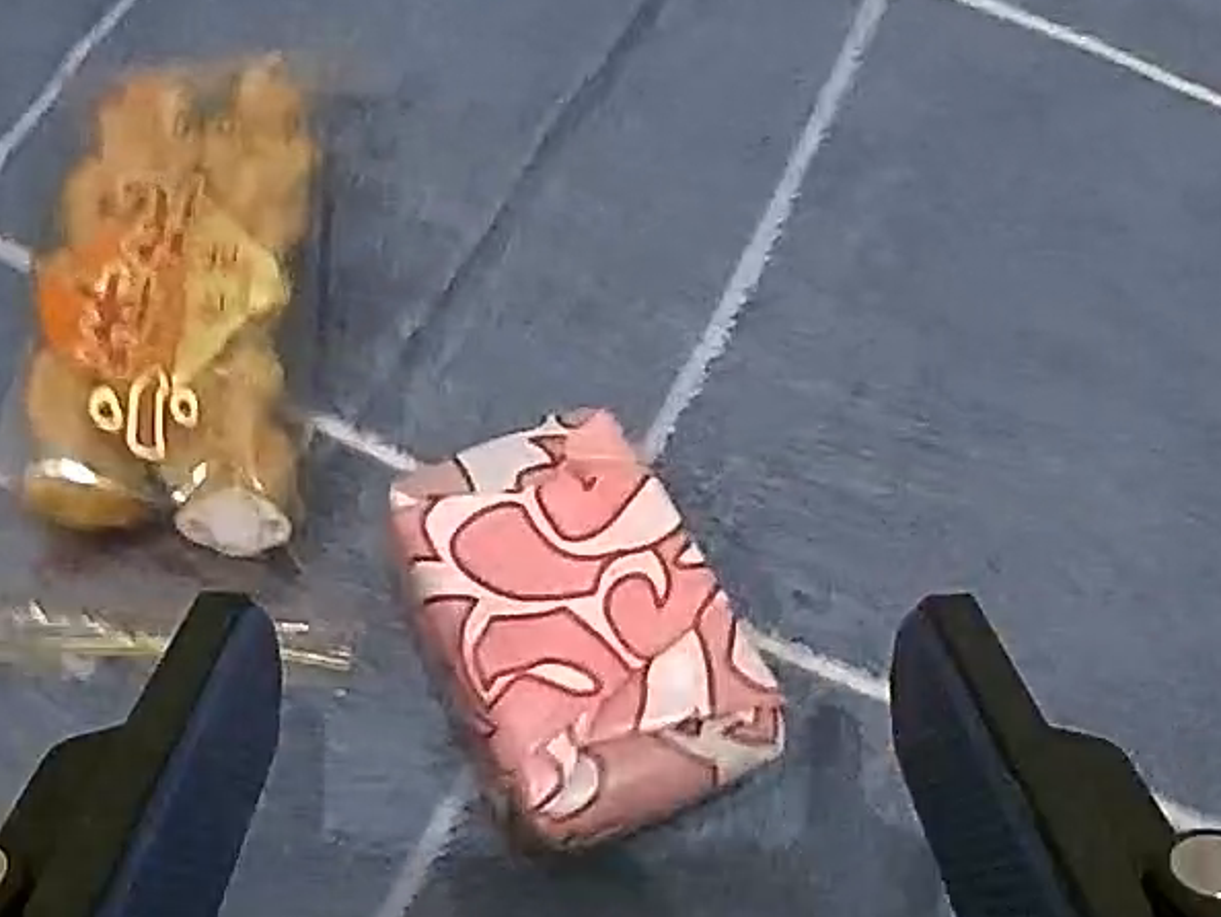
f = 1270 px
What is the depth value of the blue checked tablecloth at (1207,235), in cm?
19.5 cm
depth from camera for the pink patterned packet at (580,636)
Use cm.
13.7 cm
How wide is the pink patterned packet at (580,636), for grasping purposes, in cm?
3.4 cm
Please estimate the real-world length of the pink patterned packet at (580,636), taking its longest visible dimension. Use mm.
49 mm
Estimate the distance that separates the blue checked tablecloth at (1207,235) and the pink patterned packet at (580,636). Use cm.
12.9 cm
